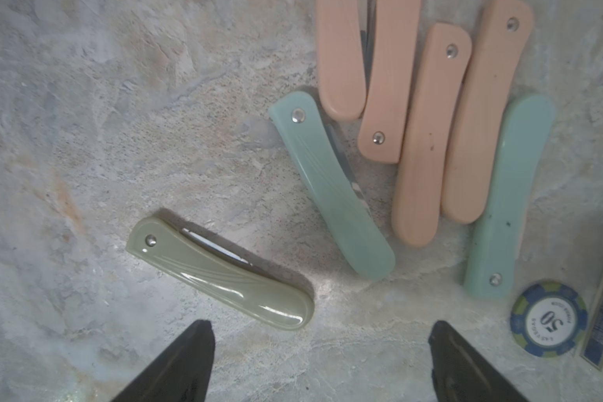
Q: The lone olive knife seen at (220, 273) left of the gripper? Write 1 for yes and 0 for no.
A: 1
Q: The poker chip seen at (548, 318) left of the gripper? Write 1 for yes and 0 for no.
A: 0
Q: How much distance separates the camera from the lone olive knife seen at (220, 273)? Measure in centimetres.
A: Roughly 13.9 centimeters from the viewpoint.
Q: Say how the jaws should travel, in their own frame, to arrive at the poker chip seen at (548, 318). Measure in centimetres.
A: You'd move 12.4 centimeters right, 3.9 centimeters down and 3.5 centimeters forward.
